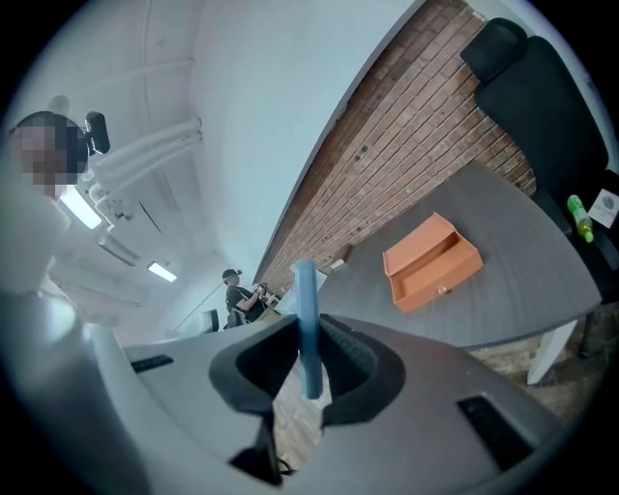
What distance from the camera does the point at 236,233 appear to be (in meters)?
2.227

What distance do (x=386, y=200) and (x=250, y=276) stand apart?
3.503m

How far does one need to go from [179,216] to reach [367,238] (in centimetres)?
304.6

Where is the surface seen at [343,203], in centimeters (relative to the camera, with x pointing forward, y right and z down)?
(101.9, 24.7, -30.4)

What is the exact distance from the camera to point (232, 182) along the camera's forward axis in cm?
139.5

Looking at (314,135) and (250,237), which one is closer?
(314,135)

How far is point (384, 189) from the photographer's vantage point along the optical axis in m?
0.796

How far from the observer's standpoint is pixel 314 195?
1.116 metres

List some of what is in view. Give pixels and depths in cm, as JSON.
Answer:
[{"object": "flat blue strip", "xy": [305, 291], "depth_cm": 10.6}]

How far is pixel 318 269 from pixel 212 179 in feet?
5.957

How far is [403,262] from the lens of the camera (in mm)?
397

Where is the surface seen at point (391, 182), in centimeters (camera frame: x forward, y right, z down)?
(74.4, 47.4, -36.8)

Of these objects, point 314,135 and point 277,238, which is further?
point 277,238

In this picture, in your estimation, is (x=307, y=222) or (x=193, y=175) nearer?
(x=307, y=222)

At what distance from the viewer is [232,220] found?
201.9cm

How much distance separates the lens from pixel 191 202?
2129mm

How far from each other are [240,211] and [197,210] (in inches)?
60.70

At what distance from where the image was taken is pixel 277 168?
0.976 meters
